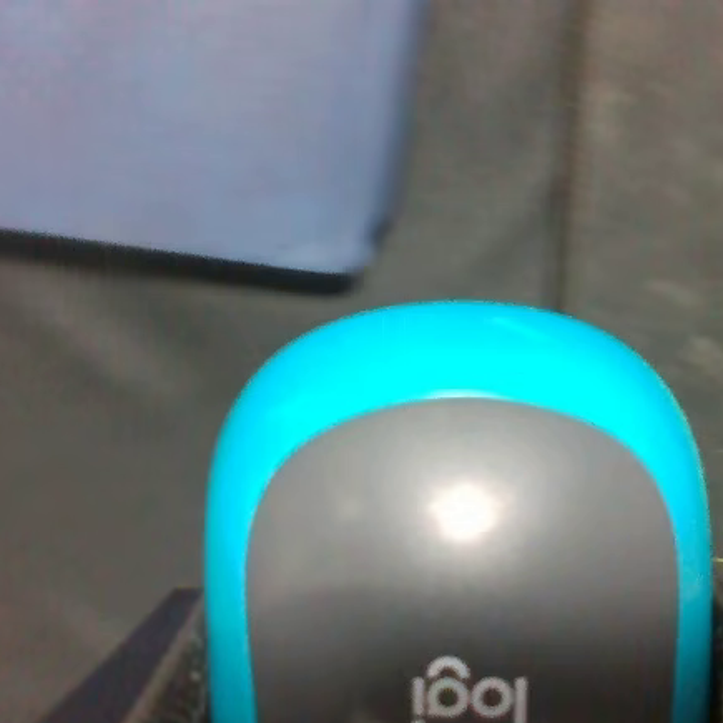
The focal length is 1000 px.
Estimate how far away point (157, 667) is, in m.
0.092
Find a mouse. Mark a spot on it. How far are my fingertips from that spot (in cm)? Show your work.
Where the fingertips would meet: at (452, 661), depth ≈ 12.0 cm
Mouse: at (459, 549), depth ≈ 9.3 cm
Ahead = object depth - fingertip depth = 9.3 - 12.0 = -2.7 cm
Right of the fingertips ≈ 0.0 cm
Down from the fingertips ≈ -1.7 cm
Straight-line distance = sqrt(ahead^2 + right^2 + down^2) = sqrt((-2.7)^2 + 0.0^2 + (-1.7)^2) = 3.2 cm
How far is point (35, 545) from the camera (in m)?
0.242
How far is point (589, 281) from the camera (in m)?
0.240
